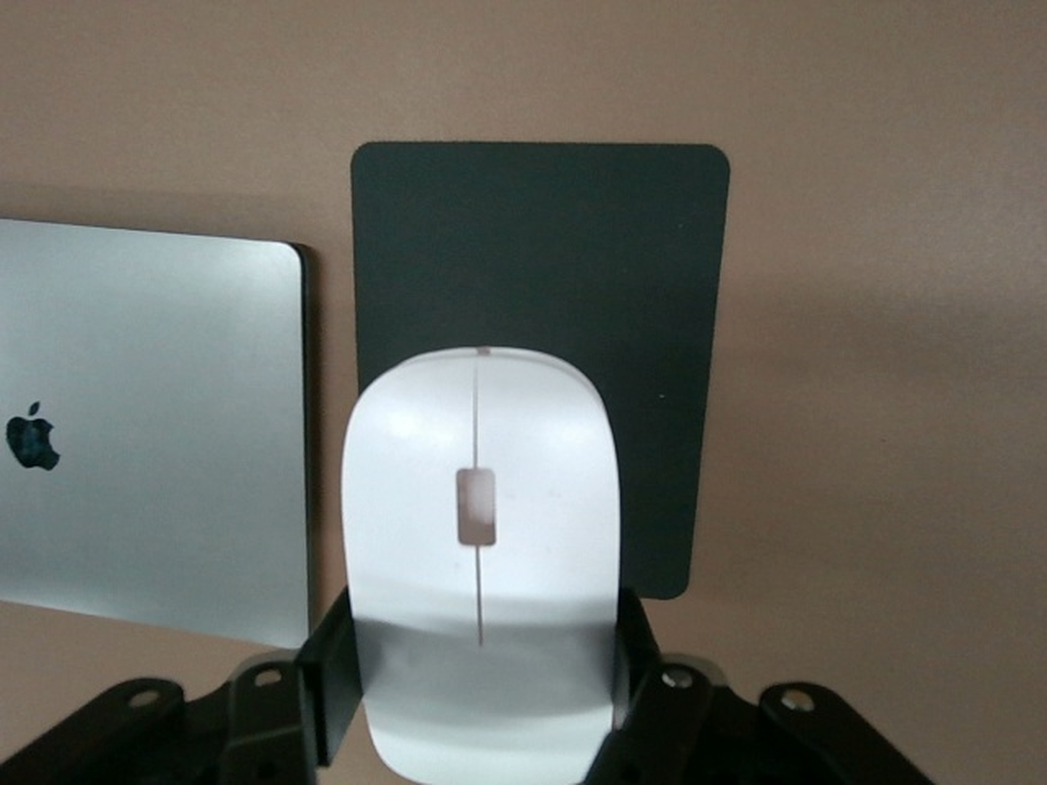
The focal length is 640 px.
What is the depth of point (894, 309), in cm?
26.5
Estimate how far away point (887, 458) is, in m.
0.280
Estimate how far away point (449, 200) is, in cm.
27.8
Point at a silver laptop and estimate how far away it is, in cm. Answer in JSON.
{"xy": [154, 388], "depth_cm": 30.9}
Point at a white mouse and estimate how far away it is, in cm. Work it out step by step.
Location: (481, 466)
Edges: (347, 566), (617, 566)
Apparent size = 617 − 347 = 270 px
Real size ≈ 5.7 cm
Depth = focal length × real size / apparent size = 640 × 5.7 / 270 = 13.5 cm
